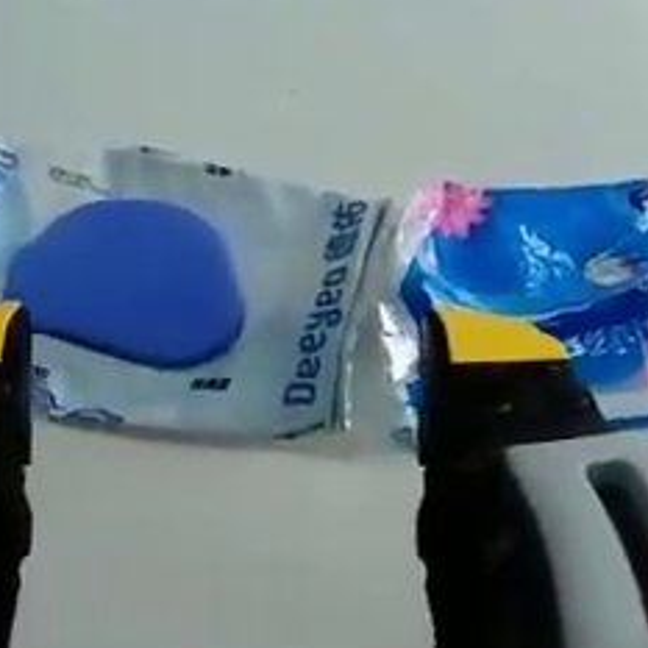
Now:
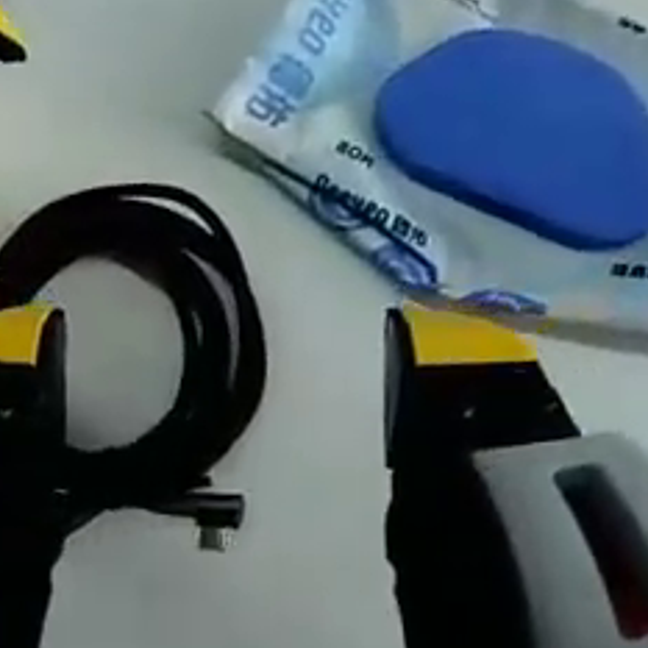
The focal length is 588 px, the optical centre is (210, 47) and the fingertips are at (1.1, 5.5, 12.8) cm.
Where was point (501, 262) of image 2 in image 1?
[104, 387]
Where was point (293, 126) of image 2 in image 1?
out of view
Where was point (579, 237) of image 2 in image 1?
[160, 361]
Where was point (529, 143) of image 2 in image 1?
[117, 292]
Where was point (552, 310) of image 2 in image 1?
[128, 419]
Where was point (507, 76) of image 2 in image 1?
[106, 239]
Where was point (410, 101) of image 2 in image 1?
[31, 272]
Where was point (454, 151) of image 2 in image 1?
[64, 306]
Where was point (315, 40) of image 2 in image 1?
out of view
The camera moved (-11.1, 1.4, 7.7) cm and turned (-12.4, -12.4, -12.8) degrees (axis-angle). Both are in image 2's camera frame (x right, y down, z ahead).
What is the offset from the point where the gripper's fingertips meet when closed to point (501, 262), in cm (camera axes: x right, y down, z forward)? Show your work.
In image 1: (104, 387)
Lens distortion: too large to triangulate
Depth ≈ 15.9 cm
Right of the camera ≈ 9.1 cm
Down from the camera ≈ 6.7 cm
From the fingertips = (right, down, depth) - fingertips = (9.1, 6.7, 15.9) - (1.1, 5.5, 12.8) = (8.0, 1.2, 3.1) cm
Is that point where the fingertips would close? no
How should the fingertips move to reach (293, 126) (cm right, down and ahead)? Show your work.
In image 1: out of view, so can't triangulate
Depth ≈ 20.5 cm
Right of the camera = (x - centre x) × depth / focal length = (293 - 210) × 20.5 / 588 = 2.9 cm
Down from the camera = (y - centre y) × depth / focal length = (126 - 47) × 20.5 / 588 = 2.8 cm
From the fingertips = (right, down, depth) - fingertips = (2.9, 2.8, 20.5) - (1.1, 5.5, 12.8) = (1.8, -2.7, 7.7) cm
Is that point where the fingertips would close? no
